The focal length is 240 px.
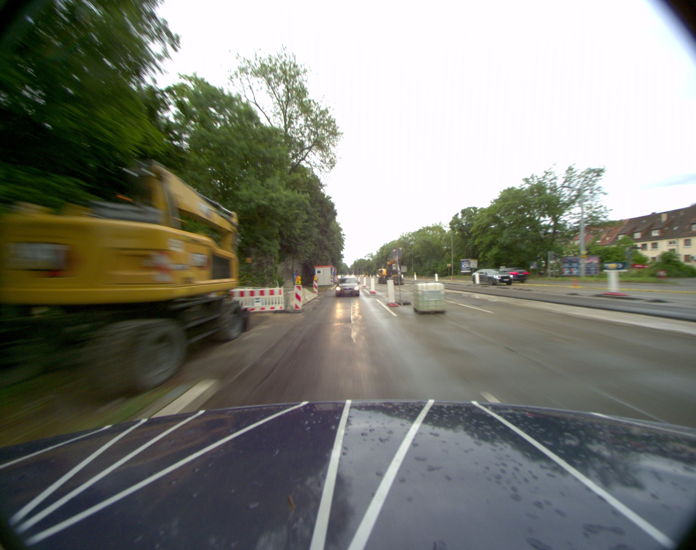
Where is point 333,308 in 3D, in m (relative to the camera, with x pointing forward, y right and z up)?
(12.39, -0.82, -1.56)

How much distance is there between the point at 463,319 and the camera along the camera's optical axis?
28.7 ft

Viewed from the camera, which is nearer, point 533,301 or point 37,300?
point 37,300

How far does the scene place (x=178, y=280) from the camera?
4209 millimetres

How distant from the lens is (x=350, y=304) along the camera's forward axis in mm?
14567

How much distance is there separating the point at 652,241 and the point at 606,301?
61.6m

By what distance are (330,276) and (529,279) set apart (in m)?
23.0

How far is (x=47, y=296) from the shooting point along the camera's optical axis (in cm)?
324

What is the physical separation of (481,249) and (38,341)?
48906 millimetres

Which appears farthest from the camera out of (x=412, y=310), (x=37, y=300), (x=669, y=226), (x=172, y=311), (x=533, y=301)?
(x=669, y=226)

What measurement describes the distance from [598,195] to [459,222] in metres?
20.4

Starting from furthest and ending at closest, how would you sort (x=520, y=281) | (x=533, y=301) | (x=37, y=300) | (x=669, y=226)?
(x=669, y=226)
(x=520, y=281)
(x=533, y=301)
(x=37, y=300)

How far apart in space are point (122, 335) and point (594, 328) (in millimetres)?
10665

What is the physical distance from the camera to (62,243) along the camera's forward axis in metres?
3.26

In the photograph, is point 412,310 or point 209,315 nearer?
point 209,315

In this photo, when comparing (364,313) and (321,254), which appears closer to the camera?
(364,313)

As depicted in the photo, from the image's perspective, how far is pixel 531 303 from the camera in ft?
40.1

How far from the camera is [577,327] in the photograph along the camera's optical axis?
6.94 meters

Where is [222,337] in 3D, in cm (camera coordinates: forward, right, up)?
(572, -298, -140)

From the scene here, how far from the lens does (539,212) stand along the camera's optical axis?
40.3 m

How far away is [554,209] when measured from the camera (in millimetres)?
34402

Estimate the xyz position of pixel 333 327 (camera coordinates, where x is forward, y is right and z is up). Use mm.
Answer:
(7829, -521, -1601)

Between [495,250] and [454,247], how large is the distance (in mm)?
30738
